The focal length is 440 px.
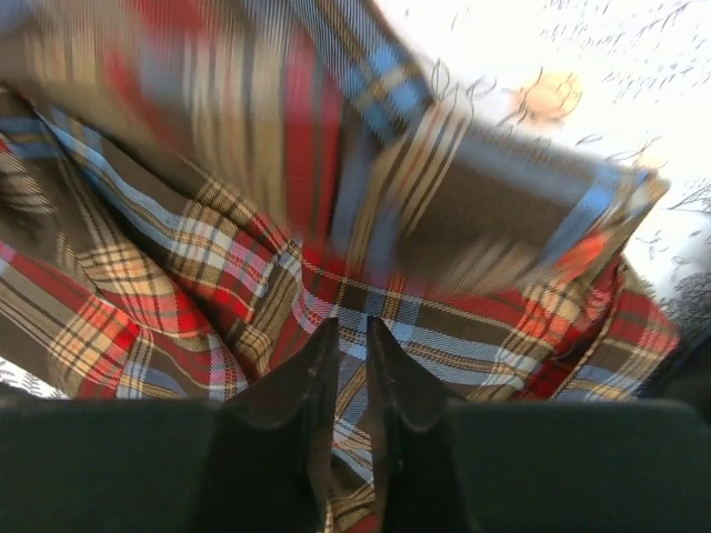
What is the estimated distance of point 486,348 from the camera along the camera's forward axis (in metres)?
0.182

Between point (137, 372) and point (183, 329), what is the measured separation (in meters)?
0.053

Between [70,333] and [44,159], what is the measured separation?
9.4 centimetres

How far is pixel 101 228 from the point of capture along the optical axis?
17.4 centimetres

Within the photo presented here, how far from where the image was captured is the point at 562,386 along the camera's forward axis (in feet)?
0.587

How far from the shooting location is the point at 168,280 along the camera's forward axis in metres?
0.190

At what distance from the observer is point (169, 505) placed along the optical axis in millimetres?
35

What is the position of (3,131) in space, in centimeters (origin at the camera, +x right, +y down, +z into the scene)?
(-13.5, -5.4, 16.5)

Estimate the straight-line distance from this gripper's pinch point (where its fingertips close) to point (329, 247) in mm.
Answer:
34

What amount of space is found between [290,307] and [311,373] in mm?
100

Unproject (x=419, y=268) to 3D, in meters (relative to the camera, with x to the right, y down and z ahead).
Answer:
(0.024, -0.001, 0.164)

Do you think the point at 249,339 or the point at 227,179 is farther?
the point at 249,339

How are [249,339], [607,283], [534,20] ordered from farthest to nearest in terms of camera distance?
[249,339], [607,283], [534,20]

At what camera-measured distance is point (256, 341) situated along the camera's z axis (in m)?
0.211

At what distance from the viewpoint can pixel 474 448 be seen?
0.040 m

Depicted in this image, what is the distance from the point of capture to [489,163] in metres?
0.149

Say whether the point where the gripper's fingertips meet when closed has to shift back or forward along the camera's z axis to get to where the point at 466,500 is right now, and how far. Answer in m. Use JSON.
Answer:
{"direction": "back", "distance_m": 0.109}

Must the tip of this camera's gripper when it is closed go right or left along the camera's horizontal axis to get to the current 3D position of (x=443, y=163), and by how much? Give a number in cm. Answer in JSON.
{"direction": "right", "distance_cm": 3.1}

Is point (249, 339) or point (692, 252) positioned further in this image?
point (249, 339)

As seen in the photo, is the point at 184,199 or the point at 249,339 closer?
the point at 184,199

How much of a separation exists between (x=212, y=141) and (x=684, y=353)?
214 millimetres

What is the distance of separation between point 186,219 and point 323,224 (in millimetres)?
64

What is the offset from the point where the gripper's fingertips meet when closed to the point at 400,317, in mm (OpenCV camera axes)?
(19, -1, 25)

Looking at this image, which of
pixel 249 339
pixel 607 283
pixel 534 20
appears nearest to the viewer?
pixel 534 20

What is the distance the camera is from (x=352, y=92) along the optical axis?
15.1cm

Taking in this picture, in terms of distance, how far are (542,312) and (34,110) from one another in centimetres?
21.9

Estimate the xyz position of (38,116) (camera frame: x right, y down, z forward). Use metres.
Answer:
(-0.128, -0.063, 0.174)
